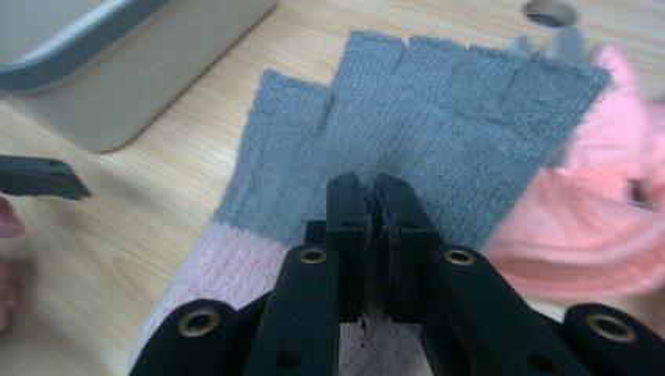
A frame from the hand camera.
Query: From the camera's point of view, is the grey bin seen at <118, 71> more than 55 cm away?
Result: no
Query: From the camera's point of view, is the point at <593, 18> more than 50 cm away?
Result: no
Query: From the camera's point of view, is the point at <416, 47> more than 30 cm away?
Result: no
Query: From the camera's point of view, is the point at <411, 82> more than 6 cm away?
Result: yes
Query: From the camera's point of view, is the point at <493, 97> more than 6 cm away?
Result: yes
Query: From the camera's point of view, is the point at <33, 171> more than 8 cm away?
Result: yes
